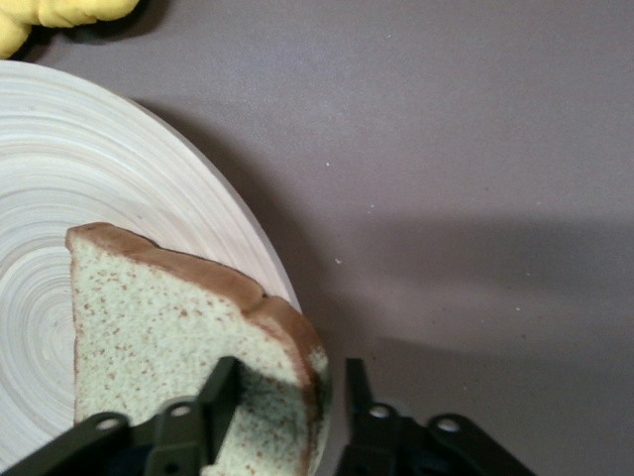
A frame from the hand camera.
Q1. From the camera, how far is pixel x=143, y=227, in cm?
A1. 17.5 cm

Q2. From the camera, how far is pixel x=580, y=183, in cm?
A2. 16.1 cm

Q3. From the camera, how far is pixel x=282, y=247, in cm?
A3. 19.5 cm

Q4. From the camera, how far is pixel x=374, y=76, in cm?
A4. 17.2 cm

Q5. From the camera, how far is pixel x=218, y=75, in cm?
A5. 18.7 cm

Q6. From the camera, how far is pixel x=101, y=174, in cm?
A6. 17.1 cm

